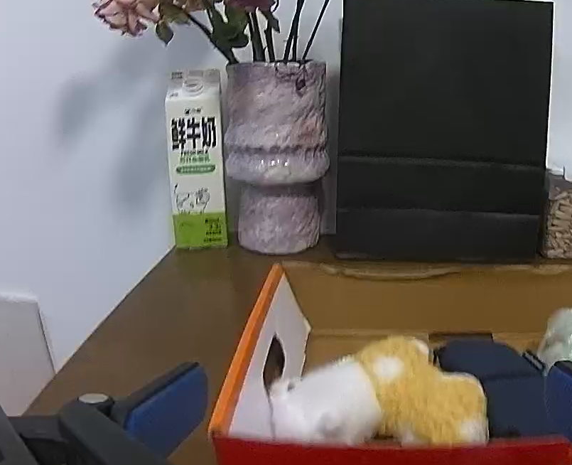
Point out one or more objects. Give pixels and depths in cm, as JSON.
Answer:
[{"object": "dark blue pouch", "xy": [489, 366], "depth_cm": 34.5}, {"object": "milk carton", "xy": [197, 160], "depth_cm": 67.6}, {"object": "black paper bag", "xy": [443, 129], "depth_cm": 59.5}]

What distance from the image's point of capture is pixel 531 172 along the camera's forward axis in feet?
1.908

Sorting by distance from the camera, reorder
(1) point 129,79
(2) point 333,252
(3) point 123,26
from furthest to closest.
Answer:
(1) point 129,79 > (2) point 333,252 > (3) point 123,26

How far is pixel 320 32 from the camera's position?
0.684 metres

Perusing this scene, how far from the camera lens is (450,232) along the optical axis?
0.625 m

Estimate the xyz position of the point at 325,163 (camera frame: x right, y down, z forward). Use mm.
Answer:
(49, -86, 656)

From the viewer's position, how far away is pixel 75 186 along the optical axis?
83.5 cm

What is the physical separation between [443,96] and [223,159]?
0.938ft

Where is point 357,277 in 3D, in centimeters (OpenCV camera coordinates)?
(6.1, 3.9, 45.2)

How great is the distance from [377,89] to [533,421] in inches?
16.76

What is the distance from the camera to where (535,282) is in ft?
1.399

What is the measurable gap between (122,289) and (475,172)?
60.0cm

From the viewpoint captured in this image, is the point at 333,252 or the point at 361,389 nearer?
the point at 361,389

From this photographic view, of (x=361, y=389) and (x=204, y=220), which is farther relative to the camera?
(x=204, y=220)

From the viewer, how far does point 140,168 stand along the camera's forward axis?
0.802 meters

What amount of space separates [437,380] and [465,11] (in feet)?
1.441

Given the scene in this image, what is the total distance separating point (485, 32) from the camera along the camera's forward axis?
550mm

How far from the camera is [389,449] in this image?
9.16 inches
